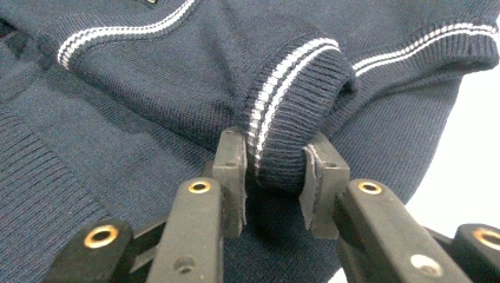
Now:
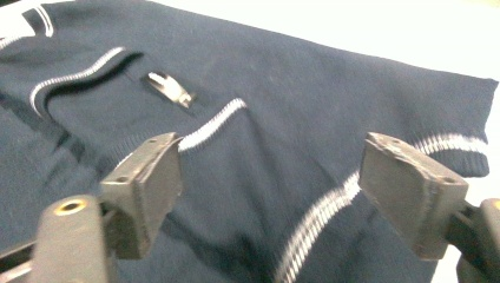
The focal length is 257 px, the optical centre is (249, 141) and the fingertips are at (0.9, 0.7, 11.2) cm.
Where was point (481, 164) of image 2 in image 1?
[490, 49]
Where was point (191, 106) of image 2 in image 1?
[157, 1]
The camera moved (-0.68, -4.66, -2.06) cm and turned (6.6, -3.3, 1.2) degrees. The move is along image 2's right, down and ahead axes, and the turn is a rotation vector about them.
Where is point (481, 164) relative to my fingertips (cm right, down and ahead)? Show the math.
Match in image 1: (490, 49)
Lens distortion: small
Without the rotation = (490, 49) rotated by (-6.6, 3.3, -1.2) degrees = (508, 72)
Shift in y = 72 - 164 = -92 px
Pixels from centre = 72 - 141 = -69 px
Depth = (focal length × move down - pixels from centre × move ahead) / shift = (257 × (-4.66) - (-69) × (-2.06)) / (-92) = (-1197.62 - 142.14) / (-92) = -1339.76 / (-92) = 14.6 cm
Right of the camera = (x - centre x) × depth / focal length = (481 - 249) × 14.6 / 257 = 13.2 cm
Down from the camera = (y - centre y) × depth / focal length = (164 - 141) × 14.6 / 257 = 1.3 cm
Offset = (right, down, depth) - fingertips = (13.2, 1.3, 14.6) - (0.9, 0.7, 11.2) = (12.3, 0.6, 3.4) cm
Between the fingers? no
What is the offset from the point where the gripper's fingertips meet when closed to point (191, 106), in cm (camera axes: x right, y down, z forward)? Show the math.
Match in image 1: (157, 1)
Lens distortion: small
Without the rotation = (157, 1) rotated by (-6.6, 3.3, -1.2) degrees = (175, 41)
Shift in y = 41 - 106 = -65 px
Pixels from centre = 41 - 141 = -100 px
Depth = (focal length × move down - pixels from centre × move ahead) / shift = (257 × (-4.66) - (-100) × (-2.06)) / (-65) = (-1197.62 - 206) / (-65) = -1403.62 / (-65) = 21.6 cm
Right of the camera = (x - centre x) × depth / focal length = (191 - 249) × 21.6 / 257 = -4.9 cm
Down from the camera = (y - centre y) × depth / focal length = (106 - 141) × 21.6 / 257 = -2.9 cm
Offset = (right, down, depth) - fingertips = (-4.9, -2.9, 21.6) - (0.9, 0.7, 11.2) = (-5.8, -3.6, 10.4) cm
Between the fingers? no
